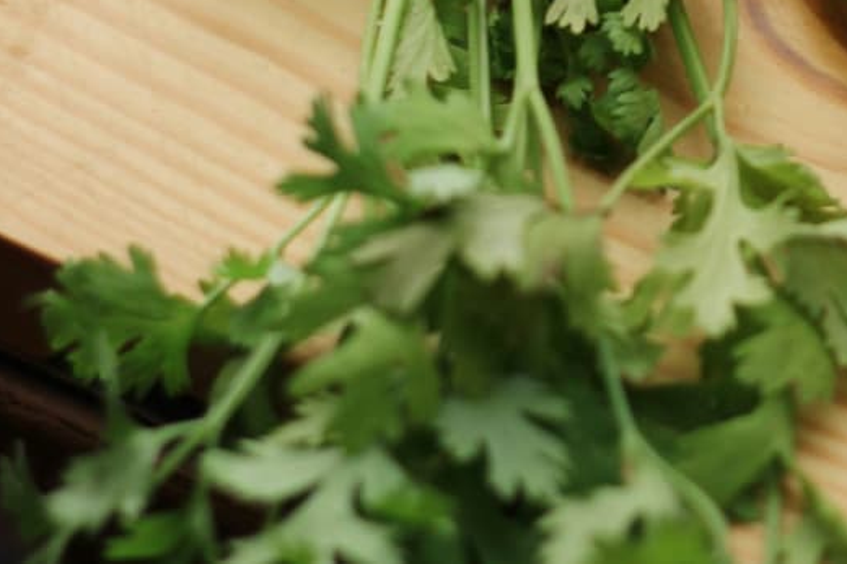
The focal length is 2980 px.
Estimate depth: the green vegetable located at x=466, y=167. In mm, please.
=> 366 millimetres
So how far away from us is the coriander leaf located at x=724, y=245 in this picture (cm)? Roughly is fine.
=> 36 centimetres
